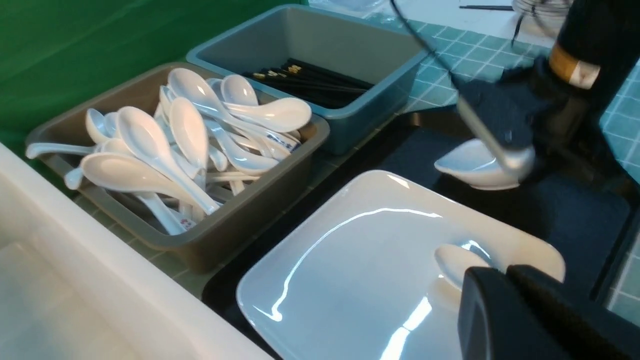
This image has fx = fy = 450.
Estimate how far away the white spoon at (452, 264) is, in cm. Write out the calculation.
True size ~ 3.6 cm
Opposite edges: (442, 272), (471, 252)
Apparent size = sqrt((471 - 442)**2 + (272 - 252)**2) = 35 px
Depth = focal length * true size / apparent size = 450 * 3.6 / 35 = 46.3 cm
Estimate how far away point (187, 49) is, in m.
0.67
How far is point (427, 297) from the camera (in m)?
0.42
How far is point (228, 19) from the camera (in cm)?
71.1
